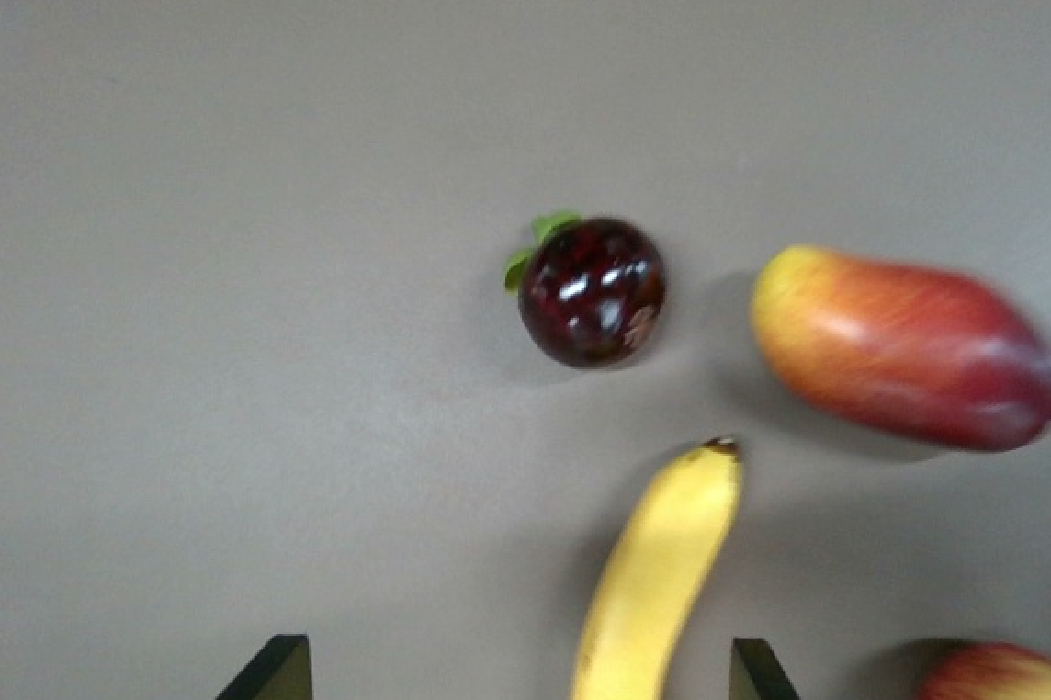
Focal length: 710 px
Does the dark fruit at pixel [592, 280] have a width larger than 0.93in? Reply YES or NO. YES
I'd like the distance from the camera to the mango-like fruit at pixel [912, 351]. Its depth is about 10.1in.
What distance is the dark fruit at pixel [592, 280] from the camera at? I'd estimate 10.8in.
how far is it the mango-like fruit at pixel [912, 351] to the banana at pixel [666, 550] Estimated: 4.6in.
